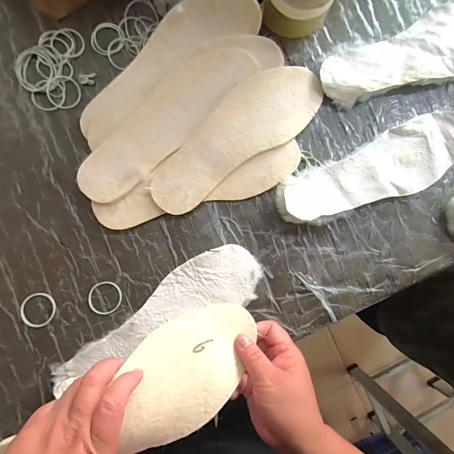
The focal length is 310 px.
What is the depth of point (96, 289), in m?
0.399
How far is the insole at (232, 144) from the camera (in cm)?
41.0
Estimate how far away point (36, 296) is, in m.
0.390
